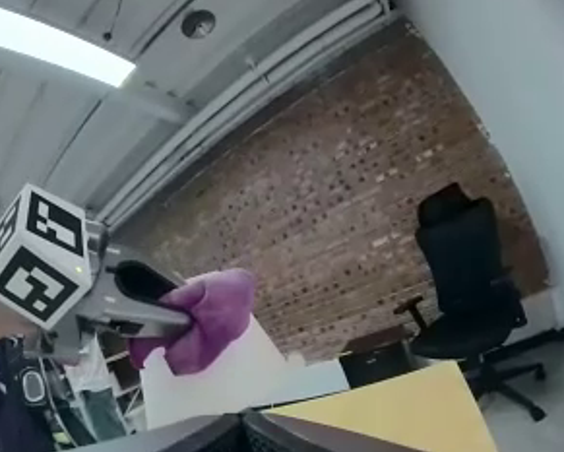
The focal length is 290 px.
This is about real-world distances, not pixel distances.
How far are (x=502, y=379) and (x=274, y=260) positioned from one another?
180.5cm

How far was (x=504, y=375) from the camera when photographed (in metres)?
1.341

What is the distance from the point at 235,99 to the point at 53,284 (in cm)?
235.3

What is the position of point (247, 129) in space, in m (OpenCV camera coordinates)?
(-0.298, -0.869, 2.585)

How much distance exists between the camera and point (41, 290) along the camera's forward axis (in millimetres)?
166

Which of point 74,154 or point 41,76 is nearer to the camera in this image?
point 41,76

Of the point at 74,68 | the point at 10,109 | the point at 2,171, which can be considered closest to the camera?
the point at 74,68

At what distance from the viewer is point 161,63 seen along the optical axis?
1983mm

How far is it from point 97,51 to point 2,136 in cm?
122.7

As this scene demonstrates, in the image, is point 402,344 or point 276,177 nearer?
point 402,344

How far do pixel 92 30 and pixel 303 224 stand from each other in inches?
78.39

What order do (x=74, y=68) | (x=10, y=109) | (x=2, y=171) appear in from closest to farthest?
(x=74, y=68)
(x=10, y=109)
(x=2, y=171)

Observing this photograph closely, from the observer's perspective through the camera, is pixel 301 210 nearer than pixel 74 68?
No

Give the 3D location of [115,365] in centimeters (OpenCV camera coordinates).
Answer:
(-196.4, 163.0, 287.8)

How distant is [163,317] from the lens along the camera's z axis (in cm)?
25.2

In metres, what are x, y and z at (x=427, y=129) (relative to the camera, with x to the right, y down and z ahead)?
(1.021, -0.691, 1.984)

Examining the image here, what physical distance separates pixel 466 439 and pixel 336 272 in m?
1.911

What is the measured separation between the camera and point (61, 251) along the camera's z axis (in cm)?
17.5

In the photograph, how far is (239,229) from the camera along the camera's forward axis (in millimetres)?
2590

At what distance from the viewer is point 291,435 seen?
0.079 metres

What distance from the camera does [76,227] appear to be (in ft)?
0.693

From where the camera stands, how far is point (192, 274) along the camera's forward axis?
2.809 metres

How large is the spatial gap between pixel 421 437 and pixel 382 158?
1981 millimetres
